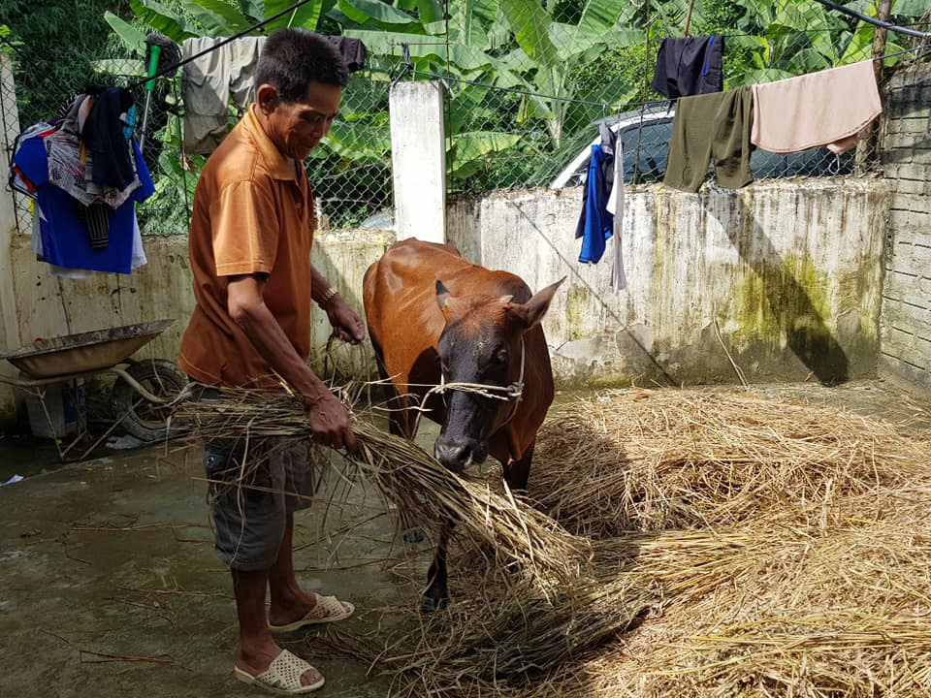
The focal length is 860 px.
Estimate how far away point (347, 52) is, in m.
6.66
